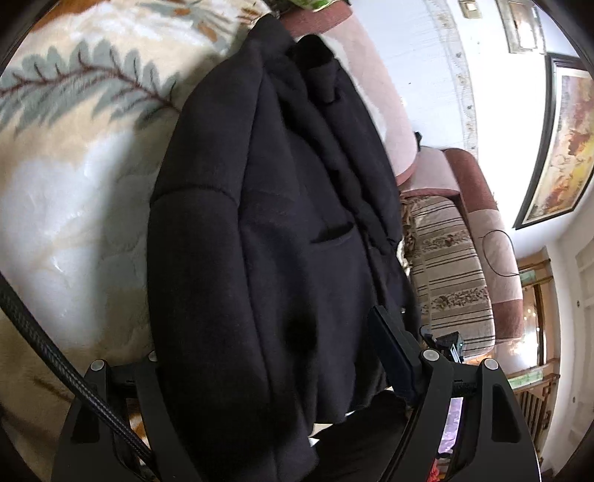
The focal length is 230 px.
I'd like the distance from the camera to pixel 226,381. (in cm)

6.8

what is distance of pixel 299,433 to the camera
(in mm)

77

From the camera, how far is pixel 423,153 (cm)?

98.8

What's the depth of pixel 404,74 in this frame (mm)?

604

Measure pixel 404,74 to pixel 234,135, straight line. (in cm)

89.4

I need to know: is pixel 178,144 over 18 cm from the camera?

no

